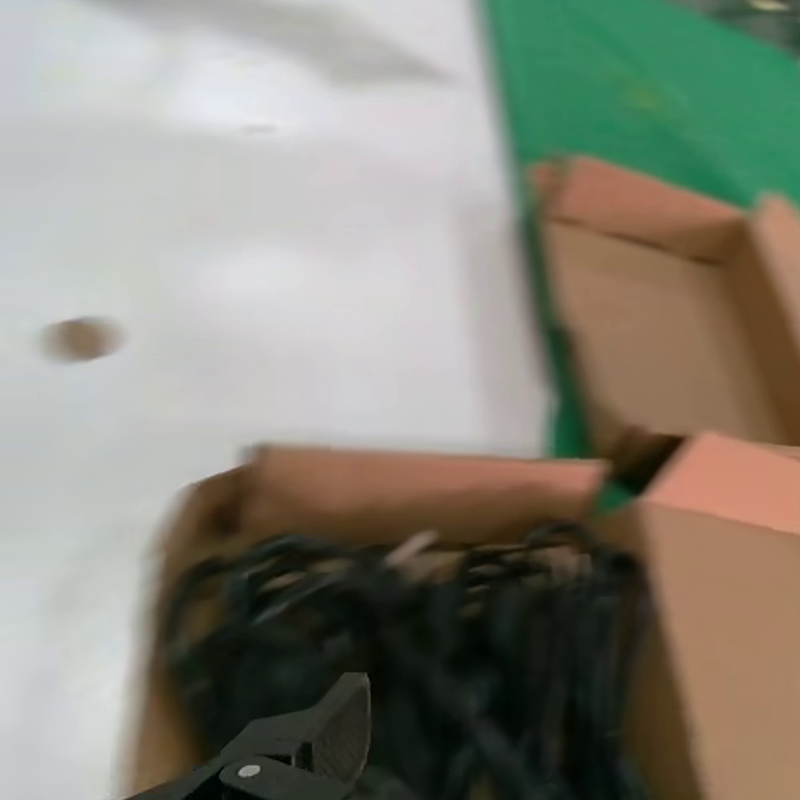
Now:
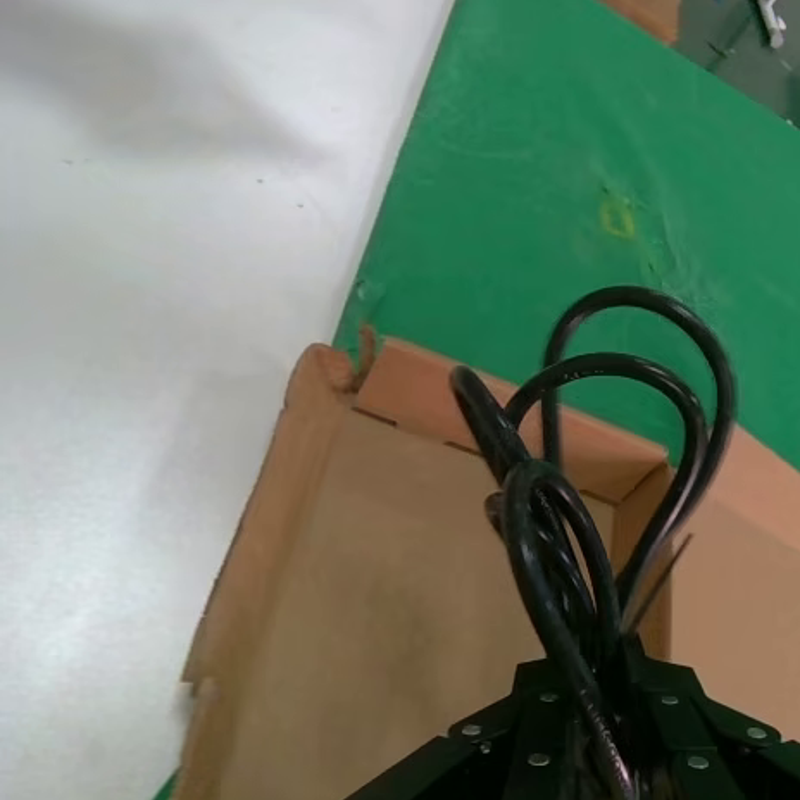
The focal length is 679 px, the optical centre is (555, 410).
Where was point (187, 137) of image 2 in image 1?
[372, 70]
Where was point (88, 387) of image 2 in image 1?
[405, 216]
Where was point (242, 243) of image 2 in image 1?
[438, 131]
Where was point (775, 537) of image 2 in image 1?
out of view
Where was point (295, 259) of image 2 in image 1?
[471, 137]
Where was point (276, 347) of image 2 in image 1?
[488, 188]
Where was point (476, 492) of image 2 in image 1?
[638, 259]
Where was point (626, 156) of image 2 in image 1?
[627, 55]
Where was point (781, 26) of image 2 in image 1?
out of view
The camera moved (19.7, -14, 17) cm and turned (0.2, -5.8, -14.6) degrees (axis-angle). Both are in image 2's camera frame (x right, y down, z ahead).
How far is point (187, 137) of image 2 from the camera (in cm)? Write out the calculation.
Match in image 1: (372, 70)
Lens distortion: small
Corrected for the turn = (372, 70) rotated by (-0.2, 5.8, 14.6) degrees = (532, 52)
Disparity in x = 532 - 187 = 345 px
Pixels from centre = 532 - 555 = -23 px
Depth = (focal length * move right - pixels from centre * move ahead) / disparity = (679 * 19.7 - (-23) * 17) / 345 = (13376.3 - (-391)) / 345 = 13767.3 / 345 = 39.9 cm
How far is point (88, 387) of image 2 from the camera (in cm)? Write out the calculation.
Match in image 1: (405, 216)
Lens distortion: small
Corrected for the turn = (405, 216) rotated by (-0.2, 5.8, 14.6) degrees = (527, 199)
Disparity in x = 527 - 88 = 439 px
Pixels from centre = 527 - 555 = -28 px
Depth = (focal length * move right - pixels from centre * move ahead) / disparity = (679 * 19.7 - (-28) * 17) / 439 = (13376.3 - (-476)) / 439 = 13852.3 / 439 = 31.6 cm
